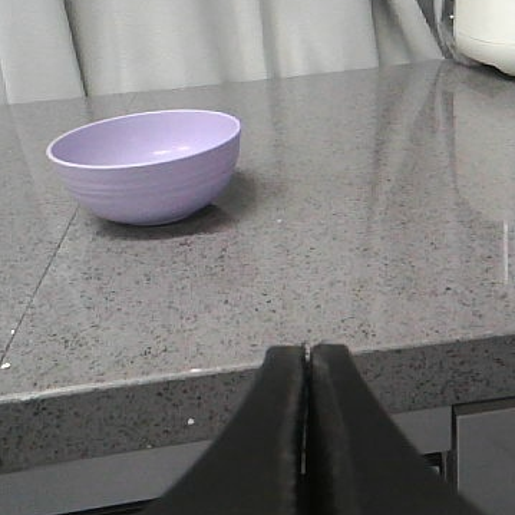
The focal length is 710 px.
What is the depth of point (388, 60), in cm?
95.2
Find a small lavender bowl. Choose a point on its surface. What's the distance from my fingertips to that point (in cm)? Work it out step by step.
Where the fingertips would meet: at (310, 398), depth ≈ 12.0 cm
Small lavender bowl: at (142, 169), depth ≈ 44.4 cm
Ahead = object depth − fingertip depth = 44.4 − 12.0 = 32.4 cm
Right of the fingertips ≈ -10.4 cm
Down from the fingertips ≈ -6.2 cm
Straight-line distance = √(ahead² + right² + down²) = √(32.4² + (-10.4)² + (-6.2)²) = 34.6 cm
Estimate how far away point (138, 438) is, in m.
0.35
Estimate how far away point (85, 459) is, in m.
0.36
